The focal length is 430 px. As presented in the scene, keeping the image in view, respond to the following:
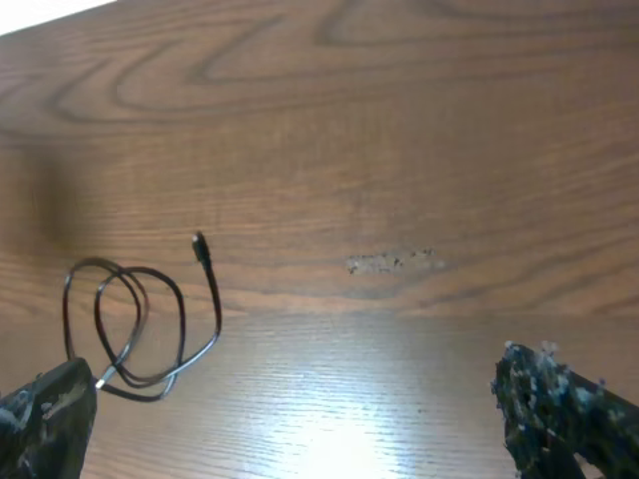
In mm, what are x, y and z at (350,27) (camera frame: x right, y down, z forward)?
(28, -193, 394)

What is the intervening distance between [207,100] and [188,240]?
5.66 inches

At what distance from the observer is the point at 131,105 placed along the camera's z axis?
0.455m

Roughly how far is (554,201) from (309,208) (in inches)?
7.81

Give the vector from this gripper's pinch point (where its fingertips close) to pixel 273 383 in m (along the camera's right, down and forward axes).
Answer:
(-0.036, 0.103, 0.313)

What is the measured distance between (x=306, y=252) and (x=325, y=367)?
107 millimetres

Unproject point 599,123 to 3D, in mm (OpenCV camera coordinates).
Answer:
(211, -88, 343)

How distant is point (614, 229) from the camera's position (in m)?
0.340

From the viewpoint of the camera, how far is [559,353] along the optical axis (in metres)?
0.348

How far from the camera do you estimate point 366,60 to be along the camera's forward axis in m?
0.389

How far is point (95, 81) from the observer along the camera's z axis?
468mm

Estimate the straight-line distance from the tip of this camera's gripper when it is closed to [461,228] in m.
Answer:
0.303

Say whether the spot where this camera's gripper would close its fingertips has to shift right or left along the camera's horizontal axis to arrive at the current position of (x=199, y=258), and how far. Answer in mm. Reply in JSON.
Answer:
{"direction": "left", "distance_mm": 114}

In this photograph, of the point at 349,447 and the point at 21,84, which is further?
the point at 21,84

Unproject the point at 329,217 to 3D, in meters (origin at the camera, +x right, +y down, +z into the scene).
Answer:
(0.008, -0.020, 0.396)

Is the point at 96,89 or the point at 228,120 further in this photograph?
the point at 96,89

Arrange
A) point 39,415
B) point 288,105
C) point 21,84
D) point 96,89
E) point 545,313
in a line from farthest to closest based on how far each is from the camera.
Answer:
point 21,84
point 96,89
point 288,105
point 545,313
point 39,415

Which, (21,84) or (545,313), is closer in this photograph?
(545,313)

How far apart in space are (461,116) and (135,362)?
40.2cm

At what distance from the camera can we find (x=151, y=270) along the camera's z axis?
1.460ft

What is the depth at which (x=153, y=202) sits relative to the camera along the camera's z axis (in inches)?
17.54

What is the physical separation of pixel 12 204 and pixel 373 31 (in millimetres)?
462

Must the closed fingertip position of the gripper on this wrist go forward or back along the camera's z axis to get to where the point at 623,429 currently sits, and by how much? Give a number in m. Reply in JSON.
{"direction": "back", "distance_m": 0.025}

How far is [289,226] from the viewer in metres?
0.406

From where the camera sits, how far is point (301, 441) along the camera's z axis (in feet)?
1.313

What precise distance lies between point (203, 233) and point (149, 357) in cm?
14.6

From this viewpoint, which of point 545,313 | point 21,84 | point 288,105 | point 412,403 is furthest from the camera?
point 21,84
